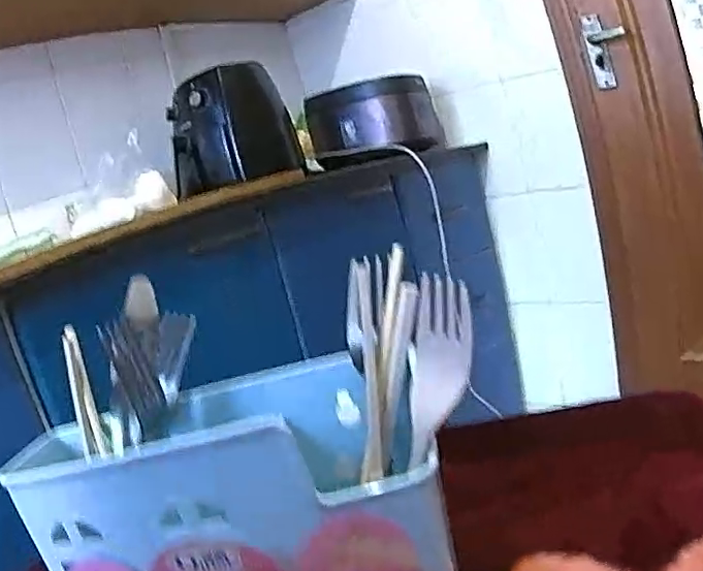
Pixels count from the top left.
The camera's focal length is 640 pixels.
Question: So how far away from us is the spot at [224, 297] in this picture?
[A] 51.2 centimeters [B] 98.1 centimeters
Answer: B

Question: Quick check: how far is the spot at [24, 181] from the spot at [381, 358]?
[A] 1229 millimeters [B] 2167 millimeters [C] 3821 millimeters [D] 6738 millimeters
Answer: A

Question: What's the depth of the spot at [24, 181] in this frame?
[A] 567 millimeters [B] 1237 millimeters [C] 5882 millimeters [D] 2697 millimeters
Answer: B

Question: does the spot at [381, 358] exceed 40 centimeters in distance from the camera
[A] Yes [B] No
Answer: B

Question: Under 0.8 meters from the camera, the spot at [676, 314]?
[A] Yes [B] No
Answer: B

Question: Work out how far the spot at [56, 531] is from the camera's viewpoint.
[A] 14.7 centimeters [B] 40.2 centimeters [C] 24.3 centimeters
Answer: C

